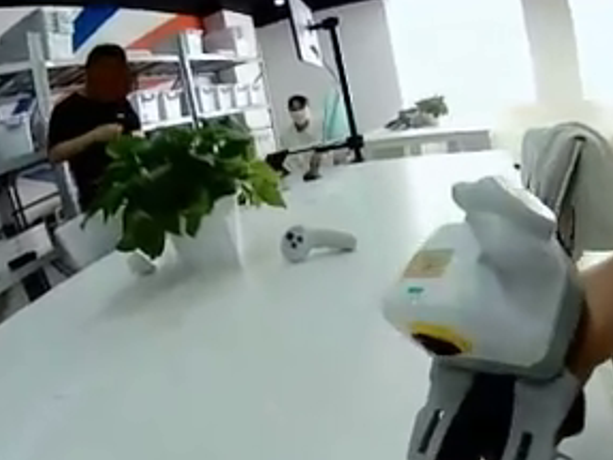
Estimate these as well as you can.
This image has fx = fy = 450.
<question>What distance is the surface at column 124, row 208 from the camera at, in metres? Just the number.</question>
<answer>0.79</answer>
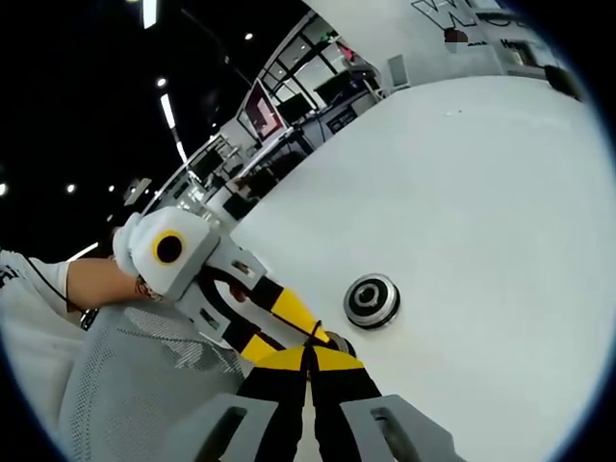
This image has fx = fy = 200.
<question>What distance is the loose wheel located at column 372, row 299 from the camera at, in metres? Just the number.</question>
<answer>0.13</answer>
